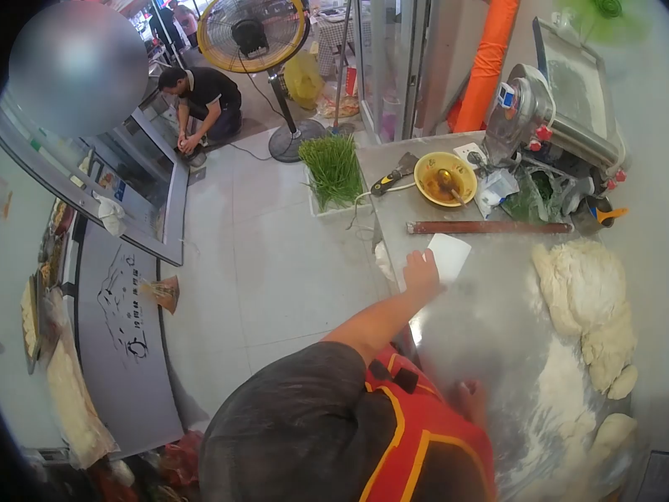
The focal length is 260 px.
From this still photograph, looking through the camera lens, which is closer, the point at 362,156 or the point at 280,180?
the point at 362,156

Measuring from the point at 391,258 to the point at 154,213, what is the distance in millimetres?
1777

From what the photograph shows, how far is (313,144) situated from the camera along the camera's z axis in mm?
1395

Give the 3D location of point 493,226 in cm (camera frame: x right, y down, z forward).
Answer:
(41.7, -6.7, 58.3)

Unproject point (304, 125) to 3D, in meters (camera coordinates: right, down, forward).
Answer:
(-0.250, -0.964, 1.813)

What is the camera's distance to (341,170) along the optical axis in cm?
152.7

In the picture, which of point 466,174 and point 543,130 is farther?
point 466,174

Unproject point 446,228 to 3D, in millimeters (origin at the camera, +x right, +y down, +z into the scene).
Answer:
(279, -59, 603)

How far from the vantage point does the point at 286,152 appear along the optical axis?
1.743 metres

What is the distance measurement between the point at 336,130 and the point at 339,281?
963mm

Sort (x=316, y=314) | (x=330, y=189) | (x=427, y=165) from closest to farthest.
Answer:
(x=427, y=165) → (x=316, y=314) → (x=330, y=189)

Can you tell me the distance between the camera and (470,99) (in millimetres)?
790

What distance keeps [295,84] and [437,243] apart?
1.794 metres

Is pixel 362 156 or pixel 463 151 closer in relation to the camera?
pixel 463 151

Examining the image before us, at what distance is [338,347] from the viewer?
0.268 metres

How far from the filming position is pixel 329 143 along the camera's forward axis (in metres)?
1.408

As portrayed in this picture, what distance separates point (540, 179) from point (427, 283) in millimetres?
535

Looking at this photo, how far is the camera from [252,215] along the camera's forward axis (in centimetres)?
168.1

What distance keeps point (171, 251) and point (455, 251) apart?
5.414 feet

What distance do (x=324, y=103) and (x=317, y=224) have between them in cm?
105.2

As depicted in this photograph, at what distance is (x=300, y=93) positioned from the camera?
1.811m

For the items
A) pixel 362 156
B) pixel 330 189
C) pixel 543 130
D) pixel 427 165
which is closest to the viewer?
pixel 543 130

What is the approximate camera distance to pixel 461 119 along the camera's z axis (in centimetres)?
88.8
